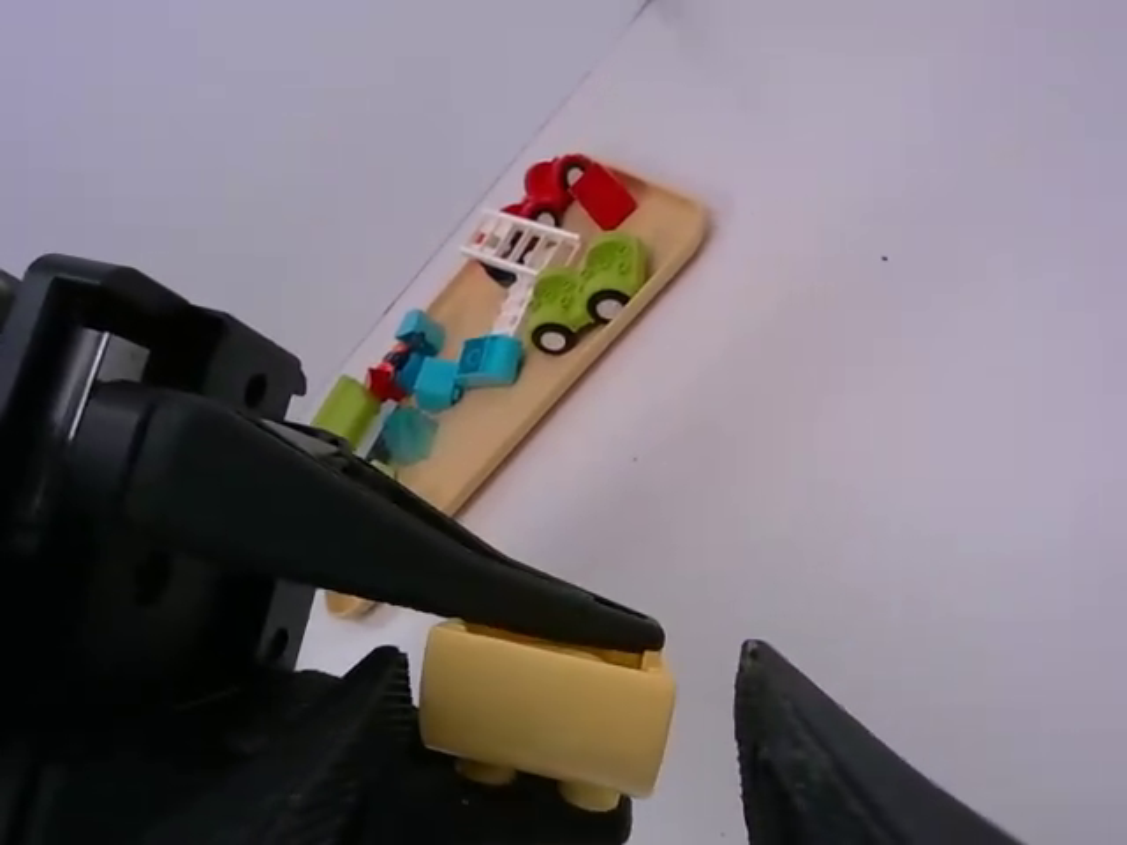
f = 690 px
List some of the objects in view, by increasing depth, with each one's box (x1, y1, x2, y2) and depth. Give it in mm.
1. green toy car: [525, 232, 646, 356]; 460 mm
2. blue toy block: [458, 334, 523, 389]; 493 mm
3. wooden tray: [328, 167, 708, 616]; 495 mm
4. small red toy: [571, 162, 637, 231]; 518 mm
5. blue toy block: [379, 407, 438, 467]; 528 mm
6. blue toy block: [414, 357, 463, 412]; 531 mm
7. small red toy: [502, 153, 593, 227]; 574 mm
8. blue toy block: [394, 352, 424, 394]; 588 mm
9. small red toy: [366, 342, 412, 401]; 593 mm
10. blue toy block: [396, 310, 446, 356]; 601 mm

